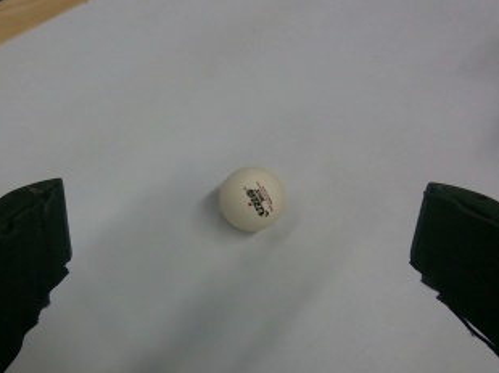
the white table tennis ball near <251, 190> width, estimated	3.8 centimeters
